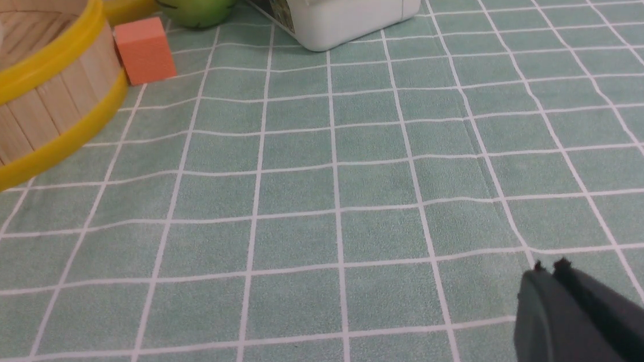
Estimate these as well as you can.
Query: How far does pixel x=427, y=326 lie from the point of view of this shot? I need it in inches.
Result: 9.5
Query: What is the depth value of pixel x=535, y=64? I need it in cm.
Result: 40.0
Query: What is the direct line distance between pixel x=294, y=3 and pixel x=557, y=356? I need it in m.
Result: 0.378
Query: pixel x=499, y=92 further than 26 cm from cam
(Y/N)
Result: Y
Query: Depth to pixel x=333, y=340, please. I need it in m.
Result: 0.242
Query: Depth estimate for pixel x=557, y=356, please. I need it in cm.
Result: 7.8
